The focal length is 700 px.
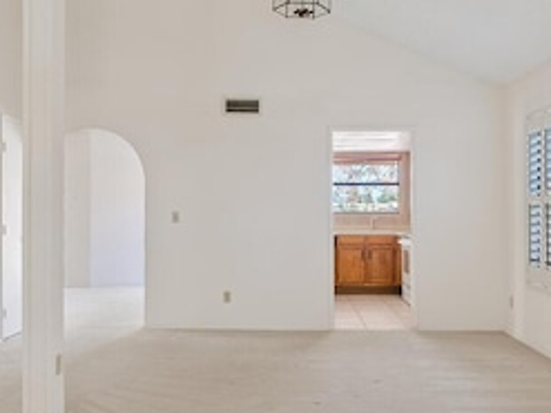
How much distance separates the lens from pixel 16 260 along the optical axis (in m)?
6.47

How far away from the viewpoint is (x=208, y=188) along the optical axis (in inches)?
270

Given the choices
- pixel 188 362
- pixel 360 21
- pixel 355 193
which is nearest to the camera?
pixel 188 362

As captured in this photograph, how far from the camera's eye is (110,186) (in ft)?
33.6

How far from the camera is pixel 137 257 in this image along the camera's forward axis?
34.1 feet

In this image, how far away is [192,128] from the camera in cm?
688

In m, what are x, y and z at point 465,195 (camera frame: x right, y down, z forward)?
(1.83, -0.12, 6.76)

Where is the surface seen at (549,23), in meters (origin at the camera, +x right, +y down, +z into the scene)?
(1.89, -1.26, 4.74)

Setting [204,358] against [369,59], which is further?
[369,59]

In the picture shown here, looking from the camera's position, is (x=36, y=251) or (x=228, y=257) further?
(x=228, y=257)

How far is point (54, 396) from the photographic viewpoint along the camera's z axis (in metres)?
3.91

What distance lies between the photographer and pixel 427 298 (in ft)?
22.3

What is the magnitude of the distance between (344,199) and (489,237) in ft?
11.0

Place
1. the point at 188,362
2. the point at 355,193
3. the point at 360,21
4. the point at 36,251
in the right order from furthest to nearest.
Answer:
the point at 355,193 → the point at 360,21 → the point at 188,362 → the point at 36,251

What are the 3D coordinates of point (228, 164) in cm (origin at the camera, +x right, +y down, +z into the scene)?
(-46, -43, 685)

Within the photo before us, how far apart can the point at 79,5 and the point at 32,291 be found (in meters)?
4.04

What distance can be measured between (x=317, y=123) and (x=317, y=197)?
0.72 metres

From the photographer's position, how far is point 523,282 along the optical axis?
631 cm

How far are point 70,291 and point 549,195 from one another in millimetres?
6699

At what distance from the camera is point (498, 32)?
5.24m

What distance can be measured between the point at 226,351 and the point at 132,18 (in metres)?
3.40

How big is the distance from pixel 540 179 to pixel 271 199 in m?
2.48

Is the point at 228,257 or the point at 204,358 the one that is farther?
the point at 228,257
